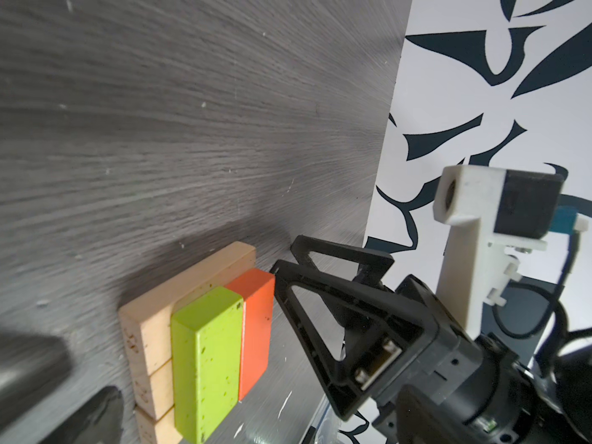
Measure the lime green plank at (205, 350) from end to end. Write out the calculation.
Actual size ≈ 6.3 cm
Endpoints: (202, 443), (207, 293)
Apparent size = √((207 − 202)² + (443 − 293)²) = 150 px
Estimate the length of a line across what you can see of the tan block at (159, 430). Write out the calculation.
Actual size ≈ 1.6 cm
Endpoints: (140, 436), (174, 427)
Apparent size = √((174 − 140)² + (436 − 427)²) = 35 px
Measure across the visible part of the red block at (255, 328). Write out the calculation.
Actual size ≈ 6.1 cm
Endpoints: (248, 270), (261, 375)
Apparent size = √((261 − 248)² + (375 − 270)²) = 106 px
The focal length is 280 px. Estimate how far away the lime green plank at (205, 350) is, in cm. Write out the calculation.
Distance from the camera = focal length × actual size / apparent size = 280 × 6.3 / 150 = 11.8 cm
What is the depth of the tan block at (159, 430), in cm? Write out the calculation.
Distance from the camera = focal length × actual size / apparent size = 280 × 1.6 / 35 = 12.8 cm
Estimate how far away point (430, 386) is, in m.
0.132
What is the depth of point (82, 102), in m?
0.080
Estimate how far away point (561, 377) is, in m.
0.145
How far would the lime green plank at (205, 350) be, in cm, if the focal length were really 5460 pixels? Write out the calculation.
Distance from the camera = focal length × actual size / apparent size = 5460 × 6.3 / 150 = 229.3 cm
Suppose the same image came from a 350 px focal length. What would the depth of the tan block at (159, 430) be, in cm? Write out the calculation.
Distance from the camera = focal length × actual size / apparent size = 350 × 1.6 / 35 = 16.0 cm
